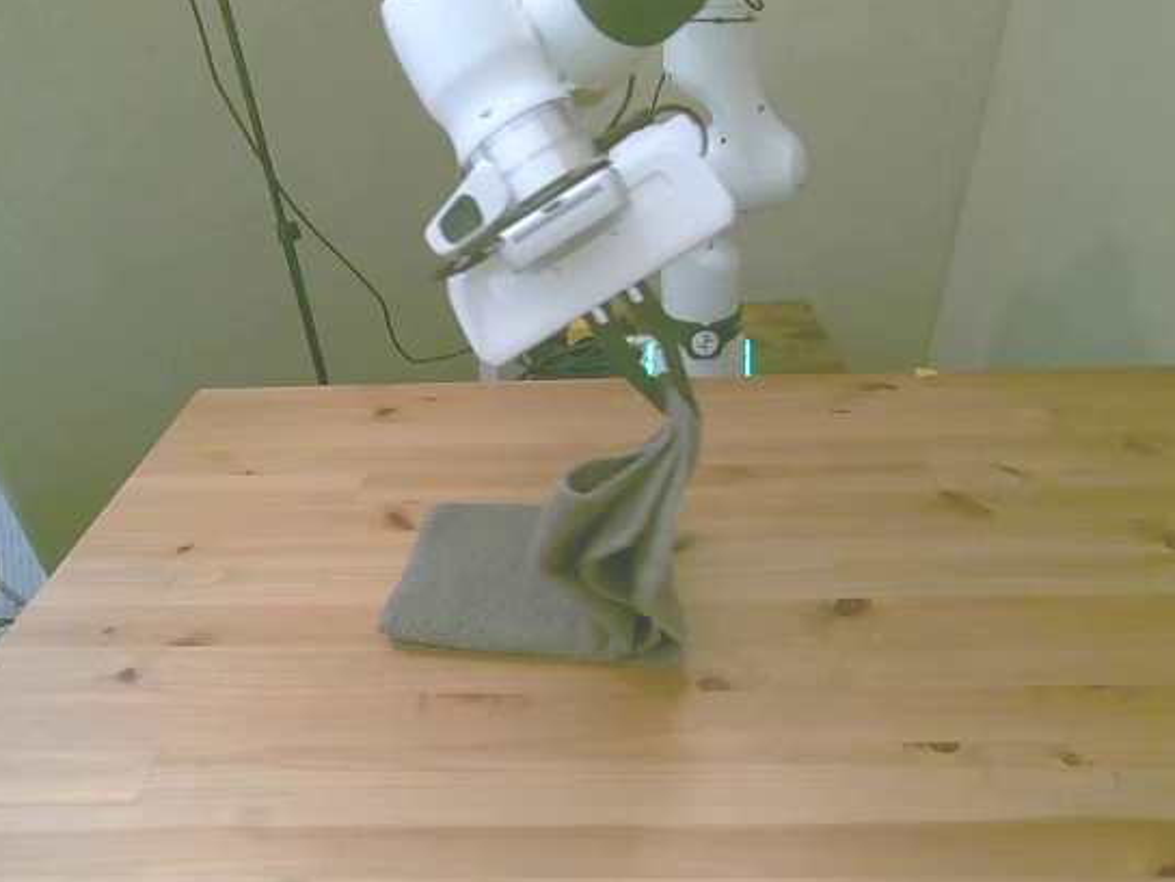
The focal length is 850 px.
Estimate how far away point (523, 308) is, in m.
0.583
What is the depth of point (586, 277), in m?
0.575
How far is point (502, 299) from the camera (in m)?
0.584
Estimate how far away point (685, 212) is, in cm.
56.0
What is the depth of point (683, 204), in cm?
55.9
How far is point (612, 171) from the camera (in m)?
0.561
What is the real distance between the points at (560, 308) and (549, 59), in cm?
17.1
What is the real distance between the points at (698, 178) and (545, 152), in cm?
10.1
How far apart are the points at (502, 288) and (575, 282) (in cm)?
5.1
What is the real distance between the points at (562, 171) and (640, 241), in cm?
6.8
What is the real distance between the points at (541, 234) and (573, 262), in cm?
2.9
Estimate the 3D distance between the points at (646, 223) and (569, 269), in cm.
6.0
